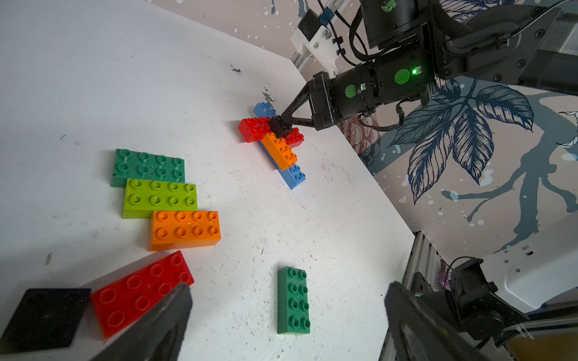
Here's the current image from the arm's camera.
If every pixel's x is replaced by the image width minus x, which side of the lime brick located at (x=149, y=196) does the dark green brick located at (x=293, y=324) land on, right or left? Left
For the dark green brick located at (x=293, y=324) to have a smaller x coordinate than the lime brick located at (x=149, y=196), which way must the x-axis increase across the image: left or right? Left
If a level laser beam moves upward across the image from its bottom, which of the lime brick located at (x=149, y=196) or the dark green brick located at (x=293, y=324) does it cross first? The dark green brick
